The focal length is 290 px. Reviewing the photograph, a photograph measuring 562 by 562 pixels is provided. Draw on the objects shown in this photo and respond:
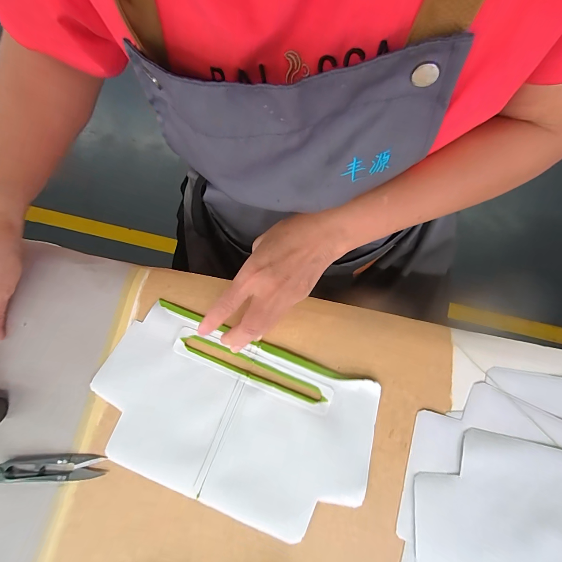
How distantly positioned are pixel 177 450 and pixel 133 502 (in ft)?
0.20

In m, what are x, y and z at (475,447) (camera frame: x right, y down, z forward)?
(0.199, 0.170, 0.291)

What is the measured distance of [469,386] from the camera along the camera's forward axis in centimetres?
30.6

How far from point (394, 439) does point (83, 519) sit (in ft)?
1.04

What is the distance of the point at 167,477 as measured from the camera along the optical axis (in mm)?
299

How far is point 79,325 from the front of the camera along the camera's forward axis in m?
0.33

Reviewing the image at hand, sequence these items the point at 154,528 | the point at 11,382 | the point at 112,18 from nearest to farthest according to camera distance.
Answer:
the point at 112,18
the point at 154,528
the point at 11,382

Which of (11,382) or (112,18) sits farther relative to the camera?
(11,382)

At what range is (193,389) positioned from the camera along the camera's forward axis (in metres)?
0.32

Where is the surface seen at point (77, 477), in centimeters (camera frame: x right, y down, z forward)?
(-20.3, 19.6, 30.3)

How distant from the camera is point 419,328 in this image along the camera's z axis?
320 mm

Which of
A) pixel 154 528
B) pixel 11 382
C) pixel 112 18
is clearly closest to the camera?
pixel 112 18

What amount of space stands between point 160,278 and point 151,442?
0.559ft

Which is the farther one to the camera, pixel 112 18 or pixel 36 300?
pixel 36 300

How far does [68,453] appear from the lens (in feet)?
1.01

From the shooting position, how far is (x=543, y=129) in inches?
8.58

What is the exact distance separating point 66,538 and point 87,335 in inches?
7.51

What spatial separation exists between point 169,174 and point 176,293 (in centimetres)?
58.1

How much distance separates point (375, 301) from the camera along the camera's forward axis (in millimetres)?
435

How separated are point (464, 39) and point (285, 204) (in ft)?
0.48

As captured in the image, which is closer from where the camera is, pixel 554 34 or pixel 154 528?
pixel 554 34

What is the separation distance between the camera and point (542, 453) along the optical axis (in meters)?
0.29

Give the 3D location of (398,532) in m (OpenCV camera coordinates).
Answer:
(0.118, 0.249, 0.289)
